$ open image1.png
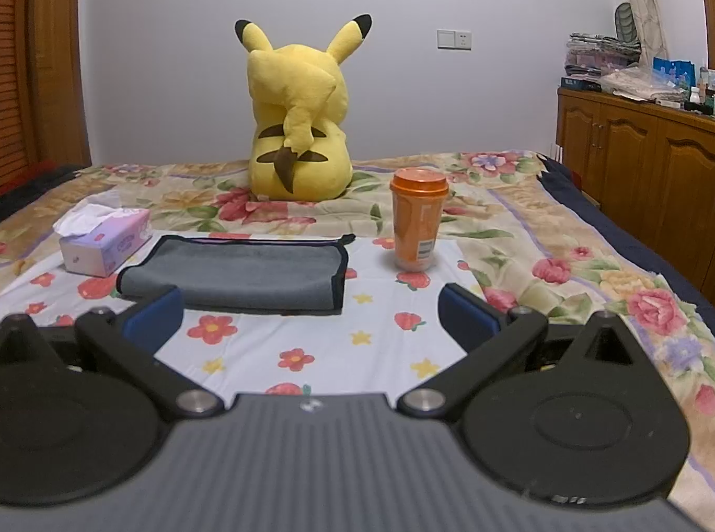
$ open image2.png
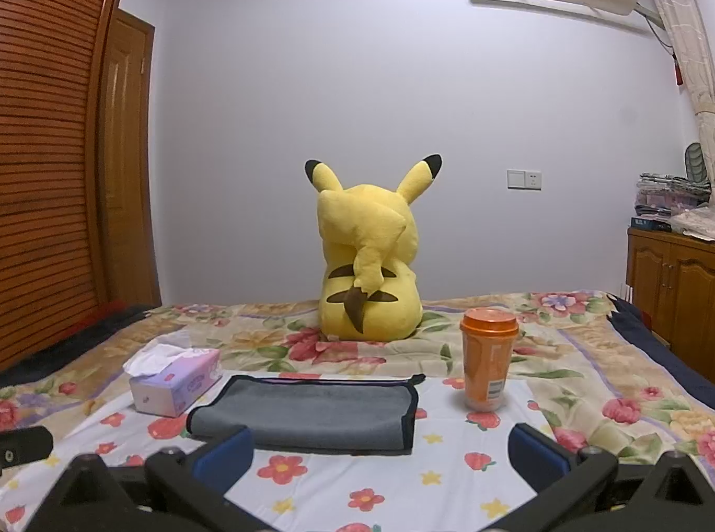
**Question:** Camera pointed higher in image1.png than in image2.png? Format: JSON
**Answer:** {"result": "no"}

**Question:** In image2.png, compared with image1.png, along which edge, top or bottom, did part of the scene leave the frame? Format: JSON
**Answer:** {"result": "bottom"}

